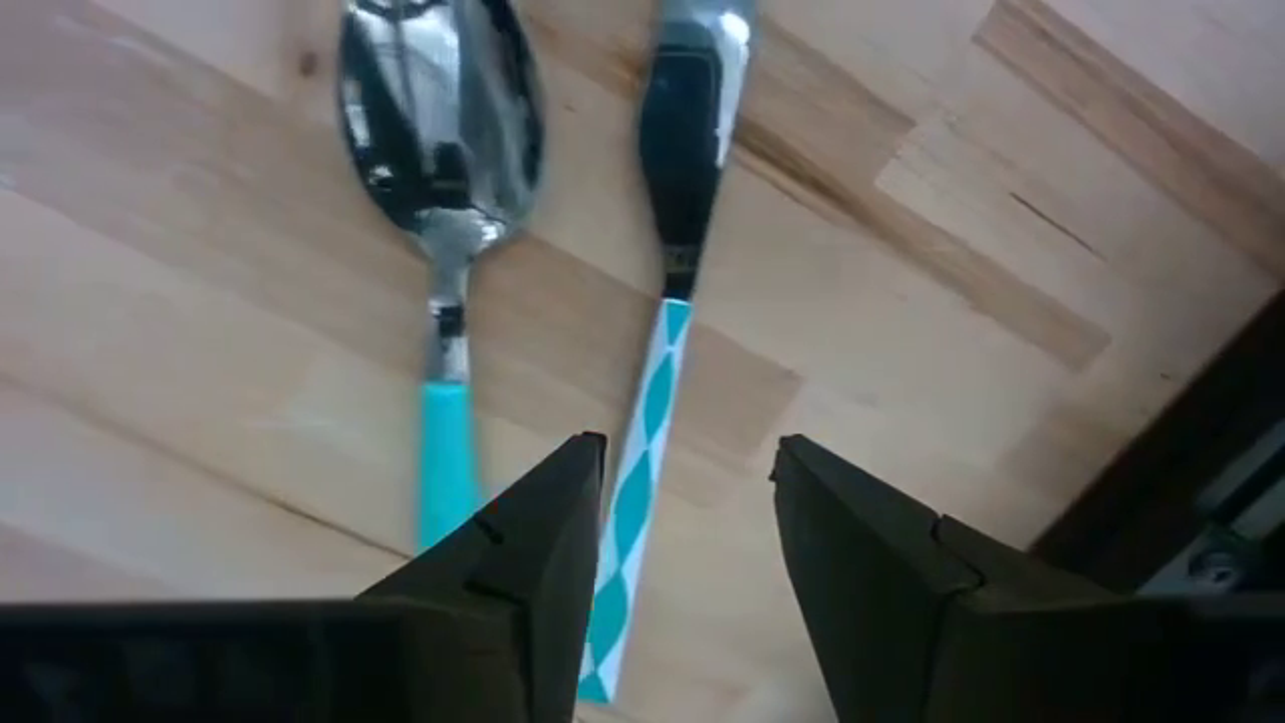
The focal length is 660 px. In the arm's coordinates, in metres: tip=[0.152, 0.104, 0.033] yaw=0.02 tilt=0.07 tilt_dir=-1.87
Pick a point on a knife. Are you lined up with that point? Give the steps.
Knife: pixel (675, 131)
Where the gripper would land: (688, 363)
Offset right in the image ~ -0.004 m
Offset up in the image ~ 0.050 m
Image right, in the arm's axes = (cos(yaw), sin(yaw)) = (cos(0.02), sin(0.02)) = (1.000, 0.020)
Image up, in the arm's axes = (-sin(yaw), cos(yaw)) = (-0.020, 1.000)
Move = offset right * image right + offset up * image up = -0.004 * (1.000, 0.020) + 0.050 * (-0.020, 1.000) = (-0.005, 0.050) m
New position = tip + move = (0.152, 0.104) + (-0.005, 0.050) = (0.147, 0.154) m
Distance to move = sqrt((-0.005)**2 + 0.050**2) = 0.050 m
Lined up (within 0.02 m)? 0.050 >= 0.02, so no
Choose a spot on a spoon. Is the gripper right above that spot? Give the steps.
Spoon: pixel (438, 83)
Where the gripper would land: (688, 363)
Offset right in the image ~ -0.047 m
Offset up in the image ~ 0.059 m
Image right, in the arm's axes = (cos(yaw), sin(yaw)) = (cos(0.02), sin(0.02)) = (1.000, 0.020)
Image up, in the arm's axes = (-sin(yaw), cos(yaw)) = (-0.020, 1.000)
Move = offset right * image right + offset up * image up = -0.047 * (1.000, 0.020) + 0.059 * (-0.020, 1.000) = (-0.048, 0.058) m
New position = tip + move = (0.152, 0.104) + (-0.048, 0.058) = (0.104, 0.162) m
Distance to move = sqrt((-0.048)**2 + 0.058**2) = 0.075 m
Lined up (within 0.02 m)? 0.075 >= 0.02, so no
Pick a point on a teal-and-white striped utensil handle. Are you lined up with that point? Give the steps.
Teal-and-white striped utensil handle: pixel (623, 551)
Where the gripper would land: (688, 363)
Offset right in the image ~ -0.015 m
Offset up in the image ~ -0.055 m
Image right, in the arm's axes = (cos(yaw), sin(yaw)) = (cos(0.02), sin(0.02)) = (1.000, 0.020)
Image up, in the arm's axes = (-sin(yaw), cos(yaw)) = (-0.020, 1.000)
Move = offset right * image right + offset up * image up = -0.015 * (1.000, 0.020) + (-0.055) * (-0.020, 1.000) = (-0.014, -0.055) m
New position = tip + move = (0.152, 0.104) + (-0.014, -0.055) = (0.138, 0.049) m
Distance to move = sqrt((-0.014)**2 + (-0.055)**2) = 0.057 m
Lined up (within 0.02 m)? 0.057 >= 0.02, so no
